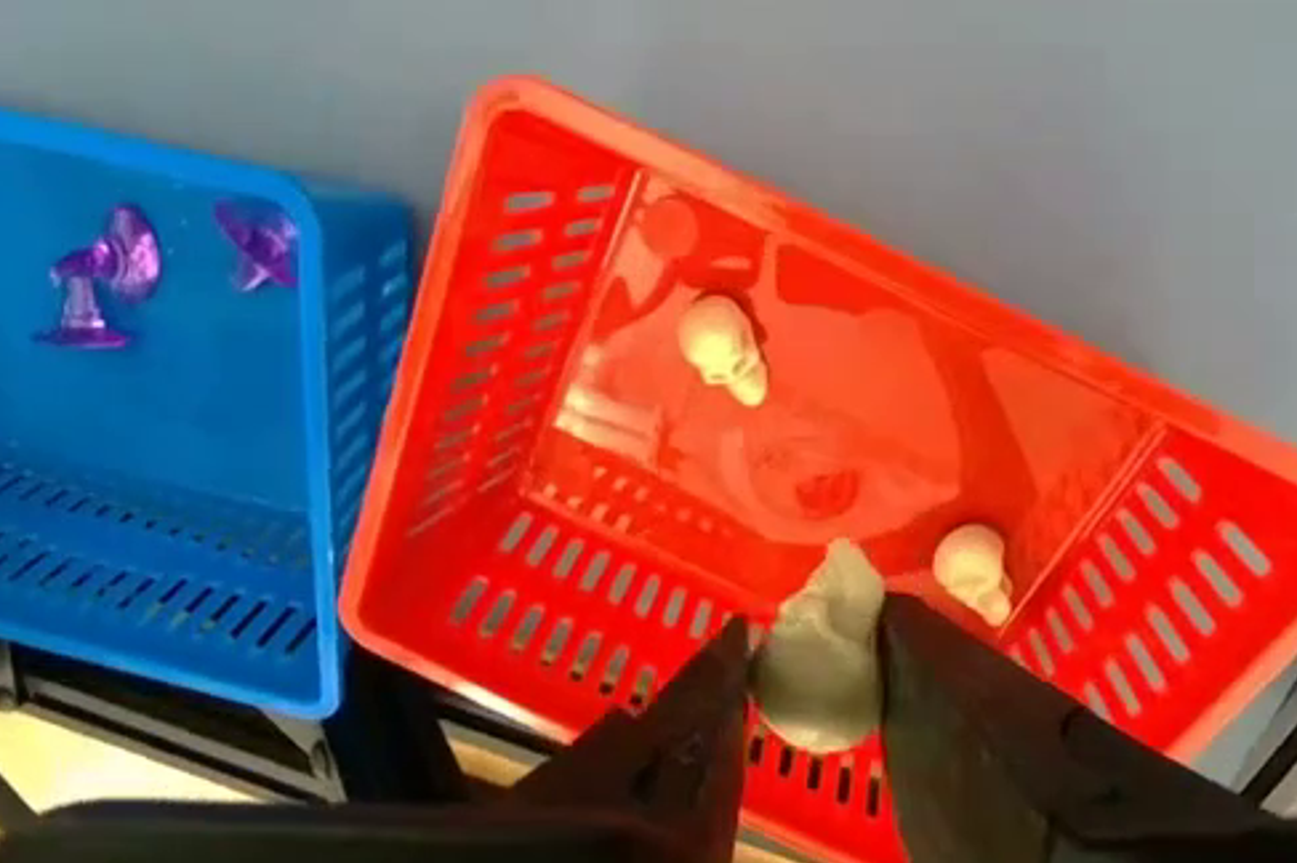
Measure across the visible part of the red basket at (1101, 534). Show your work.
Actual span ≈ 15.4 cm
Edge pixels: (406, 343), (1227, 721)
Span in the image = √((1227 - 406)² + (721 - 343)²) = 904 px
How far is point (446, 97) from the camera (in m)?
0.182
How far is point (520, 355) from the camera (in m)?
0.176
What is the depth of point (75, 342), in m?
0.211
